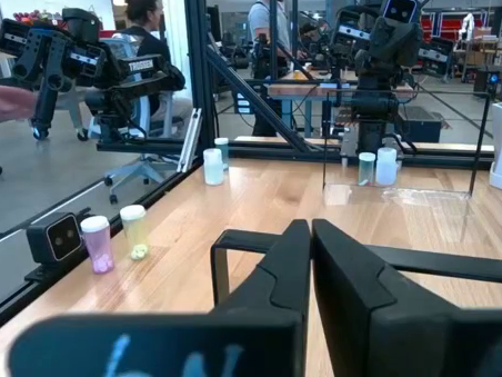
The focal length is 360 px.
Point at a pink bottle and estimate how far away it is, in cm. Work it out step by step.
Position in the image: (96, 225)
Edges: (92, 216), (107, 271)
Size in pixels = sqrt((107 - 92)^2 + (271 - 216)^2) = 57 px
True size: about 6.6 cm
Distance = focal length * true size / size in pixels = 360 * 6.6 / 57 = 41.7 cm
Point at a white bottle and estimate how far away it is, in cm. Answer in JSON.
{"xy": [387, 167], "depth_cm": 63.9}
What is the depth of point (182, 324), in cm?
3.4
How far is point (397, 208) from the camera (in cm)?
54.7
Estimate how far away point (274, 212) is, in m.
0.544
